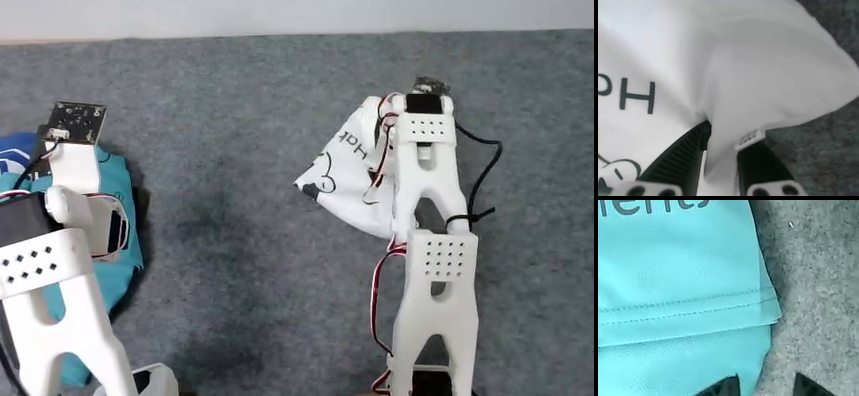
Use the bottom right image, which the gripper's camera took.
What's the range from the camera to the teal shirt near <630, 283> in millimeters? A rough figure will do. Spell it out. one hundred ninety-six millimetres
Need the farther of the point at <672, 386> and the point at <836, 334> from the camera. the point at <836, 334>
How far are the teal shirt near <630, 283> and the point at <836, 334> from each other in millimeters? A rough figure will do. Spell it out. one hundred twenty-two millimetres
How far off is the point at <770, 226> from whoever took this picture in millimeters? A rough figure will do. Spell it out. two hundred forty-two millimetres
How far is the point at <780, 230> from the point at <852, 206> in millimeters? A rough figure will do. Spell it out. forty-three millimetres
